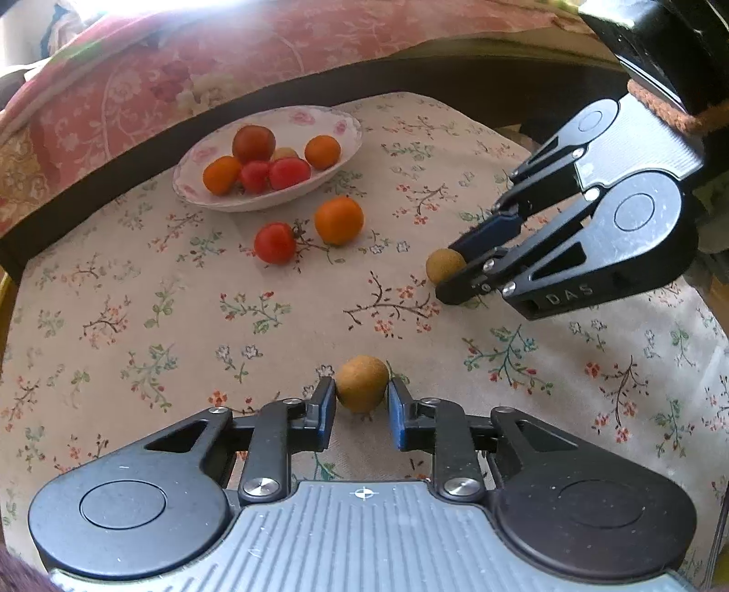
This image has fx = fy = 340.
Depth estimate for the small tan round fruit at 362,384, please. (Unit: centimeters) About 14.8 cm.
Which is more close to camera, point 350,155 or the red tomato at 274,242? The red tomato at 274,242.
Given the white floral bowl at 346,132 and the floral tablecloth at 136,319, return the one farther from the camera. The white floral bowl.
